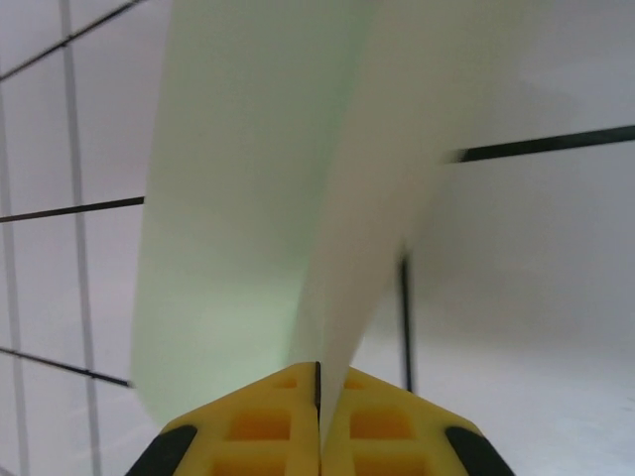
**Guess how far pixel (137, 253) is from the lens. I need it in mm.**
207 mm.

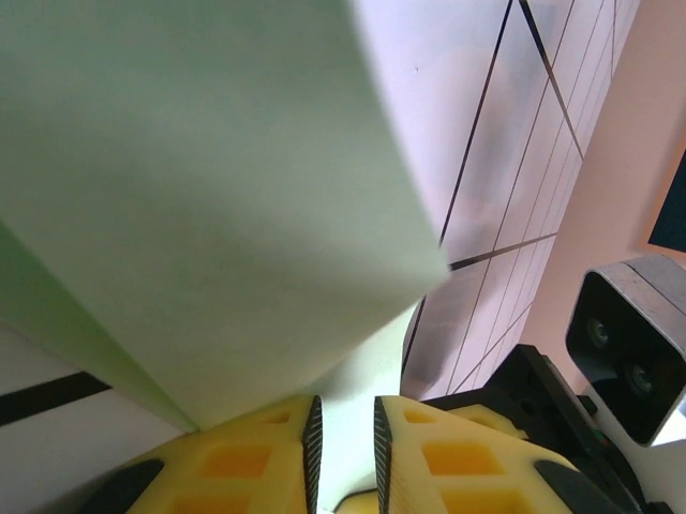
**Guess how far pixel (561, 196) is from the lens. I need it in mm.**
465 mm.

